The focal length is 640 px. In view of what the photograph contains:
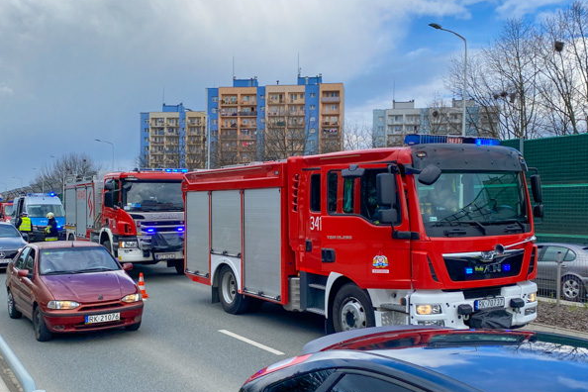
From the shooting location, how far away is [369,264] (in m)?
8.41

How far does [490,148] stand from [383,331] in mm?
5824

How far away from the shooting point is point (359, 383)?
2.69 meters

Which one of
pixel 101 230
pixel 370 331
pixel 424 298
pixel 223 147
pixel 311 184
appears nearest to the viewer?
pixel 370 331

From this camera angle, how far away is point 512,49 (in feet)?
114

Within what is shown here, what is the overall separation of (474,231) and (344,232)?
1719 mm

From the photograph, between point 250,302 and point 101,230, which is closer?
point 250,302

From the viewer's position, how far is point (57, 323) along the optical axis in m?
9.05

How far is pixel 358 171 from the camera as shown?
8.65m

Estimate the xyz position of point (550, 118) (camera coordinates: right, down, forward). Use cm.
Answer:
(1364, -412, 3488)

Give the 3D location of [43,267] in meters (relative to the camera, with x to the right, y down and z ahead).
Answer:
(-4.01, 1.15, 10.12)

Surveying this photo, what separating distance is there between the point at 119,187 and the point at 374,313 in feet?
34.8

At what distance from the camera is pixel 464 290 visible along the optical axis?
8.25 m

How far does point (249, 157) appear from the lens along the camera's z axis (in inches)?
1980

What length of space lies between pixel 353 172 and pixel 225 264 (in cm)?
445

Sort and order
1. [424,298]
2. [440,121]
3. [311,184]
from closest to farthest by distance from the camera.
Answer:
1. [424,298]
2. [311,184]
3. [440,121]

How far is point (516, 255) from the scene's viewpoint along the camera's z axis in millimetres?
8616

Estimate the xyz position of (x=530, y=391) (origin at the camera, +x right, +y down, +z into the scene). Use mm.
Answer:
(815, 677, 2249)

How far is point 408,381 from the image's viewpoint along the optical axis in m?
2.46

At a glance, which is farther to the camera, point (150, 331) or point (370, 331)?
point (150, 331)

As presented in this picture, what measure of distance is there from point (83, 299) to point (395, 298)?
447 centimetres

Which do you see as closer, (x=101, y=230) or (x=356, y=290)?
(x=356, y=290)

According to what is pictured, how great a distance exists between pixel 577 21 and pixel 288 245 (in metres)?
27.2
